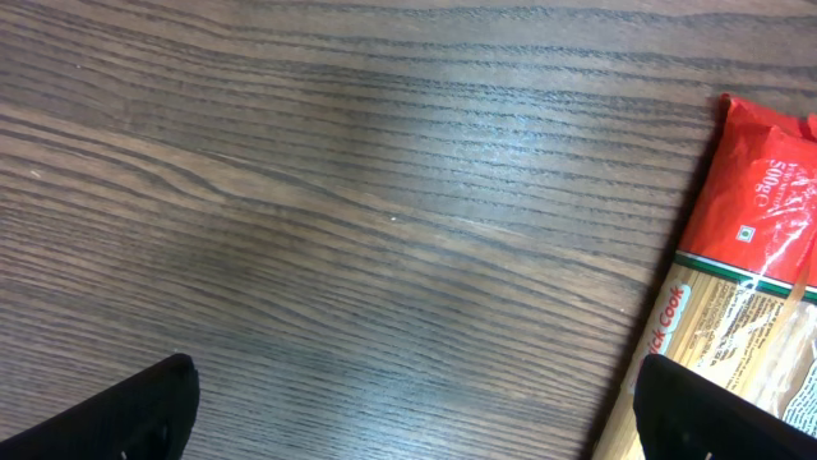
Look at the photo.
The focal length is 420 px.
- Give the along-axis distance from the fingertip plane to the pasta package at pixel (x=733, y=318). In cm, please.
= 6.2
- Give the lateral move that would center the gripper on the pasta package at pixel (x=733, y=318). In cm, please. Count right as positive.
= 13.0
